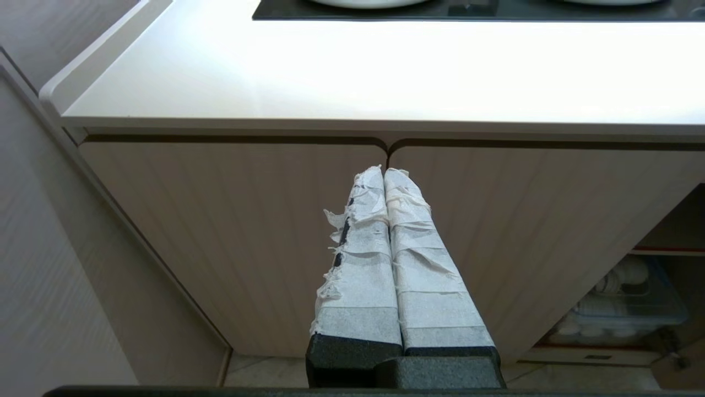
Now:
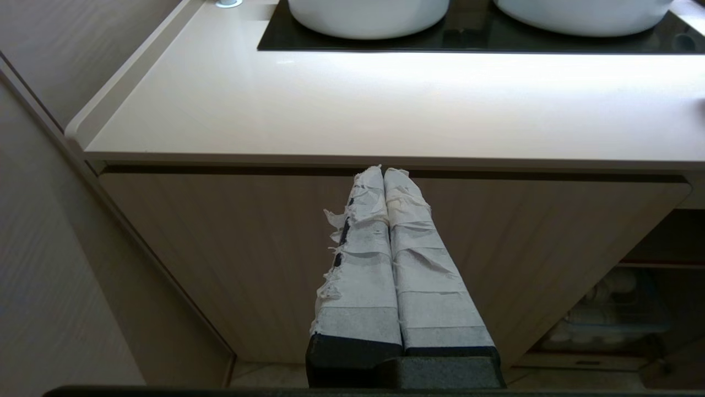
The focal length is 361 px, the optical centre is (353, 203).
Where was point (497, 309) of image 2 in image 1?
[505, 296]
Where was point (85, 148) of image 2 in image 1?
[62, 112]
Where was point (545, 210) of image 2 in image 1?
[560, 183]
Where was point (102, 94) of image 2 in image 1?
[84, 57]
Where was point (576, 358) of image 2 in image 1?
[585, 352]
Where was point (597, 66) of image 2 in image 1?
[614, 33]
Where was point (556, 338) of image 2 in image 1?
[564, 331]
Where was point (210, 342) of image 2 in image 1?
[205, 334]
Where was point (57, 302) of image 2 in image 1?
[34, 283]
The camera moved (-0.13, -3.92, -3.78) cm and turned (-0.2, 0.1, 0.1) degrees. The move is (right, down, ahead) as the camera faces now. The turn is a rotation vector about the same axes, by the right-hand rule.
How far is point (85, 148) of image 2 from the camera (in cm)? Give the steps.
Same point in image 1: (62, 112)
Lens distortion: small
With the camera's turn undone = (62, 112) rotated by (0.2, -0.1, -0.1) degrees = (61, 111)
Shift in y = 111 - 148 = -37 px
Pixels from centre = 111 - 203 = -92 px
Depth = (focal length * move down - pixels from centre * move ahead) / shift = (361 * (-3.92) - (-92) * (-3.78)) / (-37) = (-1415.12 - 347.76) / (-37) = -1762.88 / (-37) = 47.6 cm
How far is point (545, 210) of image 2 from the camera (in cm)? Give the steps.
Same point in image 1: (560, 183)
Lens distortion: small
With the camera's turn undone = (560, 183) rotated by (0.2, -0.1, -0.1) degrees = (559, 181)
Shift in y = 181 - 210 = -29 px
Pixels from centre = 181 - 203 = -22 px
Depth = (focal length * move down - pixels from centre * move ahead) / shift = (361 * (-3.92) - (-22) * (-3.78)) / (-29) = (-1415.12 - 83.16) / (-29) = -1498.28 / (-29) = 51.7 cm
